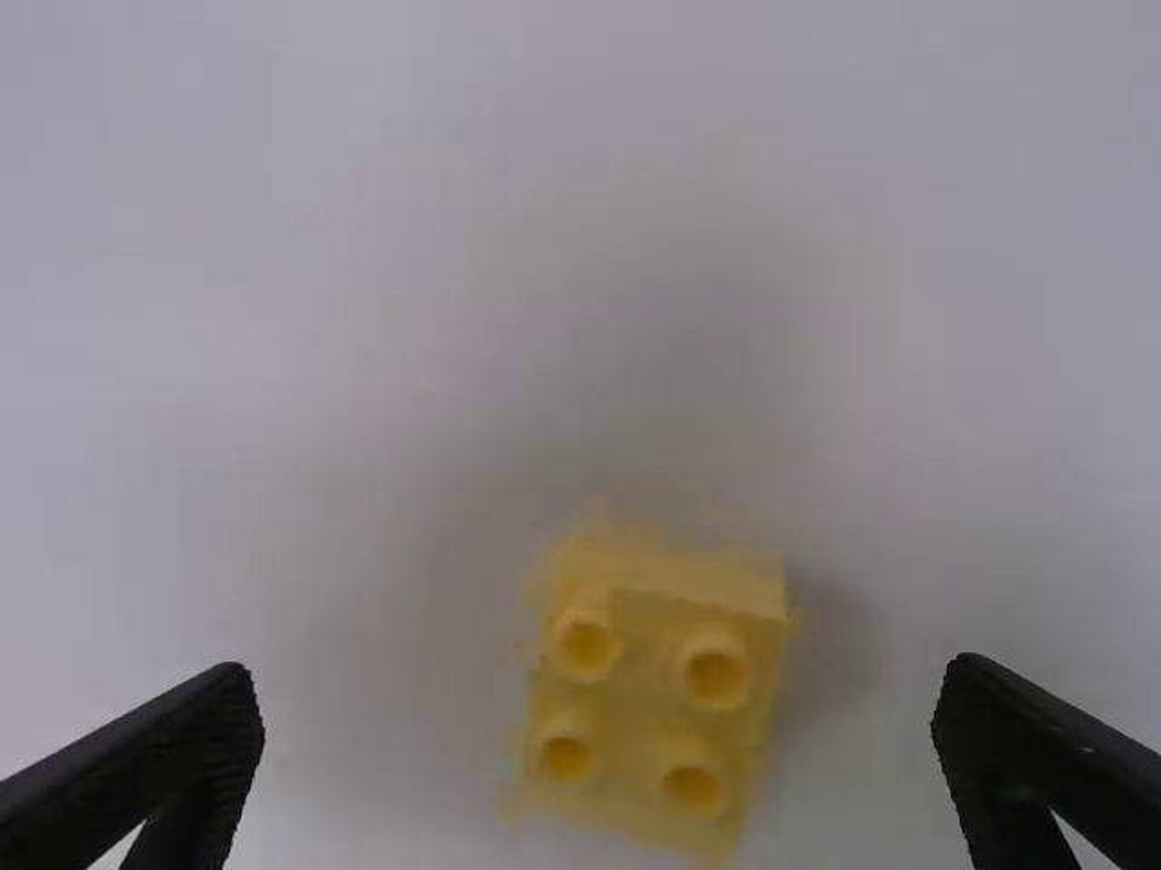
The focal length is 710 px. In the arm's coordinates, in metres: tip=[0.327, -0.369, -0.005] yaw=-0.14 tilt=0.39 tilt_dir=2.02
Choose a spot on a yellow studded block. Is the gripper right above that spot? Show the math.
Yellow studded block: pixel (639, 716)
Where the gripper would land: (599, 697)
Error right in the picture ≈ 0.005 m
Error up in the picture ≈ -0.002 m
Picture right, in the arm's axes = (cos(yaw), sin(yaw)) = (cos(-0.14), sin(-0.14)) = (0.990, -0.140)
Picture up, in the arm's axes = (-sin(yaw), cos(yaw)) = (0.140, 0.990)
Move = error right × picture right + error up × picture up = 0.005 × (0.990, -0.140) + (-0.002) × (0.140, 0.990) = (0.005, -0.003) m
New position = tip + move = (0.327, -0.369) + (0.005, -0.003) = (0.332, -0.372) m
Distance to move = √(0.005² + (-0.003)²) = 0.006 m
Lined up (within 0.02 m)? 0.006 < 0.02, so yes
